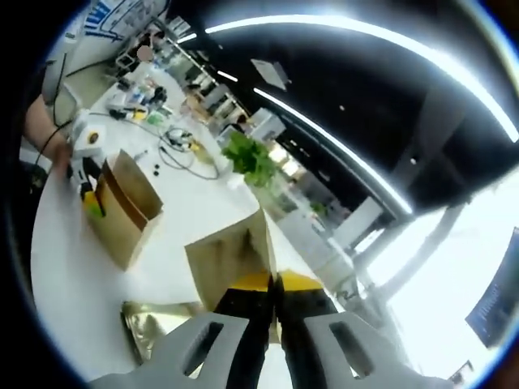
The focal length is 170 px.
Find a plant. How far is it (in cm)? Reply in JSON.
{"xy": [249, 157], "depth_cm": 90.1}
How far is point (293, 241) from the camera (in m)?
1.180
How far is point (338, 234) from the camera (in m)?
5.539
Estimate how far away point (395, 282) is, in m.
1.725
